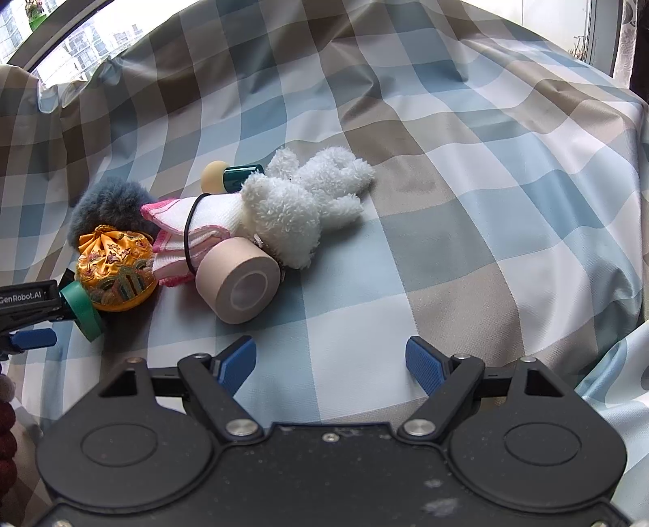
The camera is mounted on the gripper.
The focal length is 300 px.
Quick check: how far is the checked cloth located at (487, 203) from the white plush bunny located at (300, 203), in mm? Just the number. 136
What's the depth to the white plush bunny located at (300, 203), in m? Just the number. 0.182
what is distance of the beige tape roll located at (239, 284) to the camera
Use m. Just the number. 0.168
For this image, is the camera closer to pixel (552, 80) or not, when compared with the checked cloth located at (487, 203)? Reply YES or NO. NO
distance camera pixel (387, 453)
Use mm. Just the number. 53
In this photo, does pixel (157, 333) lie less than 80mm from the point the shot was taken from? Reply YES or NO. NO
